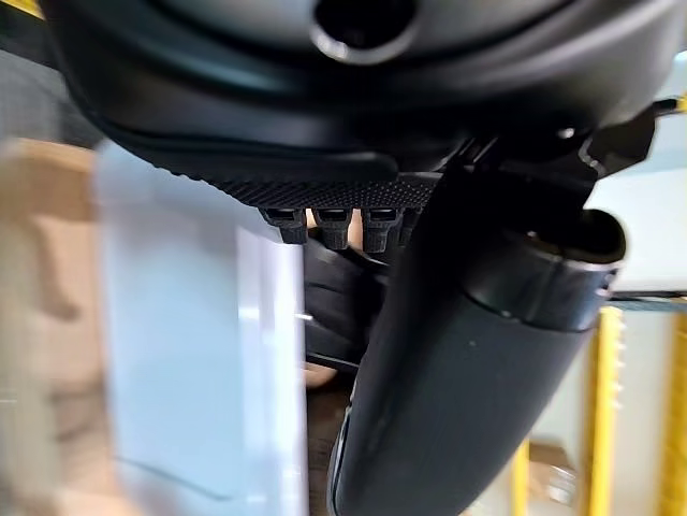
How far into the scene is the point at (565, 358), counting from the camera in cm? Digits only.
6.9
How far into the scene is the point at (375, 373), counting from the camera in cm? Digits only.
8.4
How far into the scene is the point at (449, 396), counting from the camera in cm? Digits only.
7.4
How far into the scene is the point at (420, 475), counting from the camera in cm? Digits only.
8.4
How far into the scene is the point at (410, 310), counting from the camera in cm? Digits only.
7.1
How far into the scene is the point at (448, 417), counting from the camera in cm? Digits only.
7.6
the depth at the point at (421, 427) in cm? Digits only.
7.8
